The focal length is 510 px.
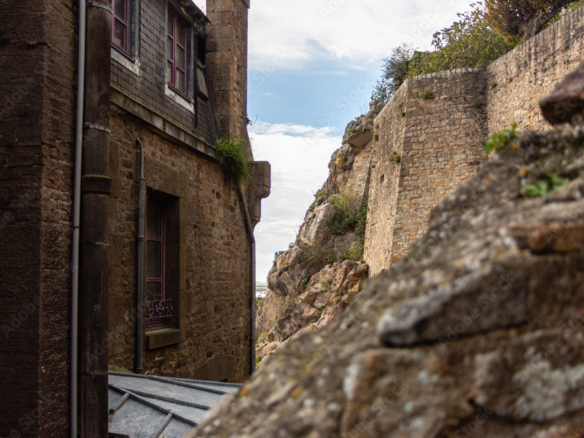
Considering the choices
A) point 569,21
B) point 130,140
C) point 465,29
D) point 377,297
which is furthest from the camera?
point 465,29

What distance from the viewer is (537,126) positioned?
39.5 feet

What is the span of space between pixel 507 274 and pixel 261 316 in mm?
20985

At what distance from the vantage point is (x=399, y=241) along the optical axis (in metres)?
14.8

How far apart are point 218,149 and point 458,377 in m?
7.64

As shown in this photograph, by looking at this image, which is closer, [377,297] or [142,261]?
[377,297]

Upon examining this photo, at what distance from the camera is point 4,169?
3.94 m

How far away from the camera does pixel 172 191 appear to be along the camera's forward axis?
698 centimetres

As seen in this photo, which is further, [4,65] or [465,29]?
[465,29]

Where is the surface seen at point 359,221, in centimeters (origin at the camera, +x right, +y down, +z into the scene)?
(258, 10, 1943)

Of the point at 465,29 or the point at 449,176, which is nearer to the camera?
the point at 449,176

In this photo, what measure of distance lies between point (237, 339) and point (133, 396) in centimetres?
454

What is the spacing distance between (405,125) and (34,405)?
43.7ft

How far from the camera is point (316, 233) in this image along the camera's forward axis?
1991 centimetres

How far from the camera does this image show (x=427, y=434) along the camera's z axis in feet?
4.12

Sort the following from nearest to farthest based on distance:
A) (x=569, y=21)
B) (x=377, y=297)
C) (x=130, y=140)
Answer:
1. (x=377, y=297)
2. (x=130, y=140)
3. (x=569, y=21)

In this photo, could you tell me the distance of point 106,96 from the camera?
15.0 feet

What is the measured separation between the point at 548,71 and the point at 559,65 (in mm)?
373

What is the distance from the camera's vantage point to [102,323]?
4.27 meters

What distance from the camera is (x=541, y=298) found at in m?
1.35

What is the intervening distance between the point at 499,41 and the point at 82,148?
15.5 m

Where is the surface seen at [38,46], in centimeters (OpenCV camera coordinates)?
(-201, -137, 403)

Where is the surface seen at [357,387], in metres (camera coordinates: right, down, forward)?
(0.16, 0.42, 1.27)
